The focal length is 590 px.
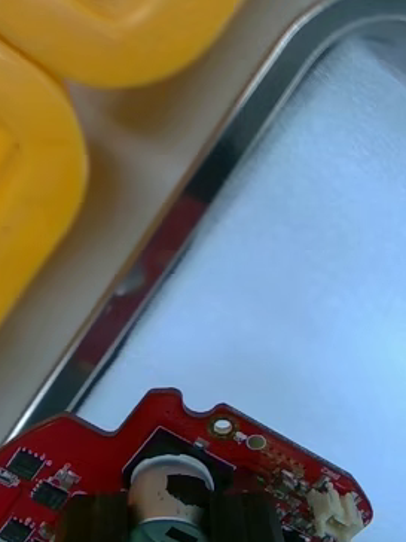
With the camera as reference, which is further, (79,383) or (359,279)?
(359,279)

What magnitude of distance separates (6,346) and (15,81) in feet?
0.416

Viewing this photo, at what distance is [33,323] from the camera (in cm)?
21.9

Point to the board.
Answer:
[52,481]

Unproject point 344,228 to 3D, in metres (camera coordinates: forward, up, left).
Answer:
(0.216, 0.016, -0.051)

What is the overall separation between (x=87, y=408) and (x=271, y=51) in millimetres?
150

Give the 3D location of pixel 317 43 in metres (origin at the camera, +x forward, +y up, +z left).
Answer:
(0.164, 0.064, -0.033)

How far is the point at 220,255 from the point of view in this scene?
0.213 metres

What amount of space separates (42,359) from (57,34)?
13.9 centimetres

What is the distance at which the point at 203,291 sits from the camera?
218 millimetres

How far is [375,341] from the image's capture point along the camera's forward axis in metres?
0.239

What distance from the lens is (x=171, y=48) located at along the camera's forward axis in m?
0.123

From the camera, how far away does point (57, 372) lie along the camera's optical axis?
0.194 metres

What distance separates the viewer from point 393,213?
21.7 centimetres

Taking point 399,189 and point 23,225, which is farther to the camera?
point 399,189

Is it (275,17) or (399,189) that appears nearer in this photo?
(275,17)

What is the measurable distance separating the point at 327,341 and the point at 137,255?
9.3cm

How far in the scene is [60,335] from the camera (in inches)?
8.75
